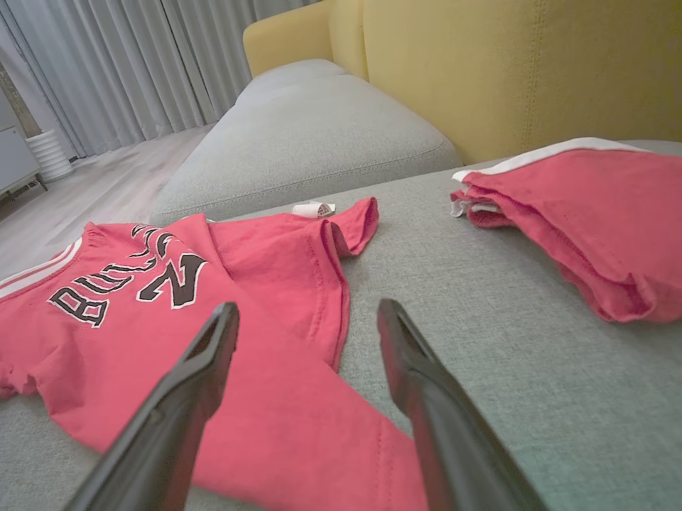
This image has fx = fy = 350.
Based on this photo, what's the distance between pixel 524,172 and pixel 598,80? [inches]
13.3 in
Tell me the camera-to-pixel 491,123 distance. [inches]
22.4 in
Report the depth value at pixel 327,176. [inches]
22.5 in
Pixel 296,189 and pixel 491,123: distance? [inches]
12.3 in
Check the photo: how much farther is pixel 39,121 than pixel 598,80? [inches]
94.5 in
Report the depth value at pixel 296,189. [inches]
22.6 in
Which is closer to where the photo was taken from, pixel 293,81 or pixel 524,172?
pixel 524,172
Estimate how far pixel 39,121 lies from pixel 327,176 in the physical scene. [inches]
144.4 in
